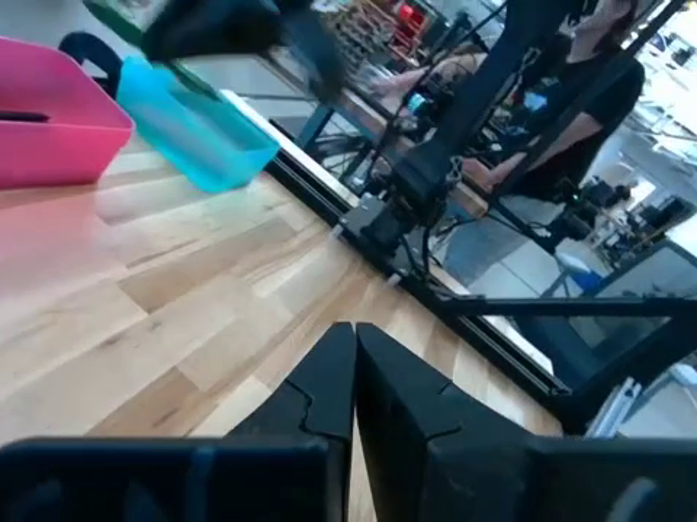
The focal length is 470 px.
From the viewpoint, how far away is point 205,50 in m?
0.28

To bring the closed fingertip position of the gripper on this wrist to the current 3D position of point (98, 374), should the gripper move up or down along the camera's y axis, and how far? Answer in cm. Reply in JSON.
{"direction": "down", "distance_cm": 5.3}

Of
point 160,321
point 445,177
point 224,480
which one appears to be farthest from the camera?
point 445,177

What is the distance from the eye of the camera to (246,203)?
587 millimetres

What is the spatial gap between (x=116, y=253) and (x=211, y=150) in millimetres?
195

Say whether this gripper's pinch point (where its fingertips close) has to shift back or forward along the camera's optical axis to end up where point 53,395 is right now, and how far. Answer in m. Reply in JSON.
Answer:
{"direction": "forward", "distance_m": 0.152}

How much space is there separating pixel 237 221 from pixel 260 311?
14.3 cm

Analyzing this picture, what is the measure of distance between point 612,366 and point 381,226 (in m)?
0.36

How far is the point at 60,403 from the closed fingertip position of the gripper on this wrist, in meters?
0.24

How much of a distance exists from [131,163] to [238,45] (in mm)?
264

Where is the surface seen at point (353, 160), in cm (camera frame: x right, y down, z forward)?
(2.2, -53.3, 249.9)

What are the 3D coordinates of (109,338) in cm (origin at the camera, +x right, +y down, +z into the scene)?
(-16.6, 5.4, 31.5)

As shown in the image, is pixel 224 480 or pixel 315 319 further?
pixel 315 319

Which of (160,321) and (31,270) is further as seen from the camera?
(160,321)

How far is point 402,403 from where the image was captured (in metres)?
0.07

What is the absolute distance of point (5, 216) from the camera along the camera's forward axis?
1.094ft

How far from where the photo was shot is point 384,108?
172.8 cm

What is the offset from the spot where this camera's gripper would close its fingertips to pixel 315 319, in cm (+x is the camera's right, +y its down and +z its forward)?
(-3.8, 4.1, 38.0)

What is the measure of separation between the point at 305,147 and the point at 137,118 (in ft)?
4.00

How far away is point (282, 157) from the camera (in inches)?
29.03

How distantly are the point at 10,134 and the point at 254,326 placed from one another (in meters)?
0.24

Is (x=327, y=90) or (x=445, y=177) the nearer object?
(x=327, y=90)

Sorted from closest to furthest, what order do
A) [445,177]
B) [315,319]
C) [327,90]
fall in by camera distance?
1. [327,90]
2. [315,319]
3. [445,177]

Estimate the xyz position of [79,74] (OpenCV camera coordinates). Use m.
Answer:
(-0.261, -0.181, 0.437)

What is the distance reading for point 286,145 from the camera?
2.629ft

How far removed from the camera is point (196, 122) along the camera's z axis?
1.733 ft

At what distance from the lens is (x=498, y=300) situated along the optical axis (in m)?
0.66
